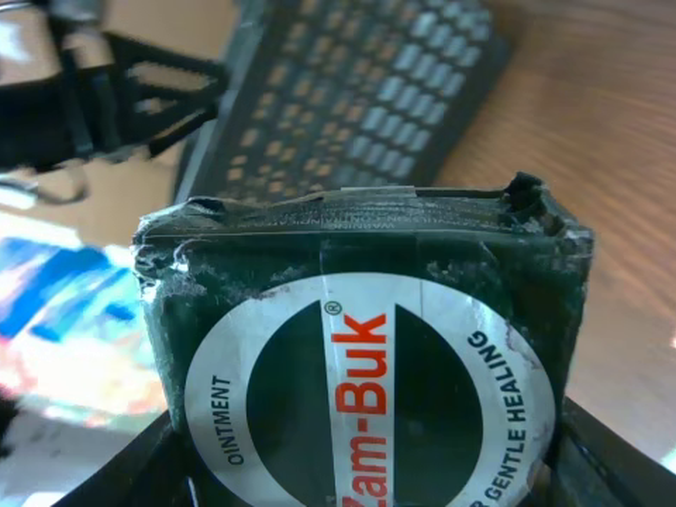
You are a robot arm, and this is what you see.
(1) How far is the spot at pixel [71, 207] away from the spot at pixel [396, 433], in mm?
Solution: about 959 millimetres
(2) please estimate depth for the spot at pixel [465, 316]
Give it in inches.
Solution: about 2.5 inches
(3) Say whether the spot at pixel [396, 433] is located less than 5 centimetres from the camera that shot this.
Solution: no
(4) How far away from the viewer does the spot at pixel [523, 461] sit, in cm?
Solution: about 7.0 centimetres
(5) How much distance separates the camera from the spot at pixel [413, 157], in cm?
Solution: about 54.4 centimetres
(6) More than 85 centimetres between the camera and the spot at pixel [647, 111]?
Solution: no
